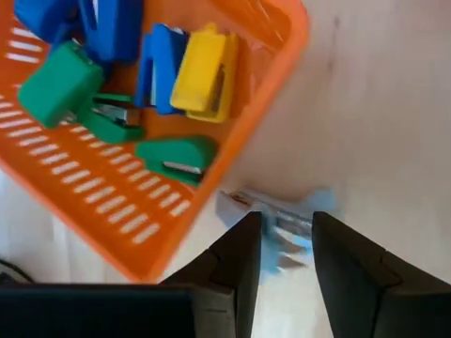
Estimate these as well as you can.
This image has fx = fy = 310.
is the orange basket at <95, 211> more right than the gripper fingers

no

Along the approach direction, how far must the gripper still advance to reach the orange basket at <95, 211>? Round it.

The orange basket at <95, 211>: 2 cm.

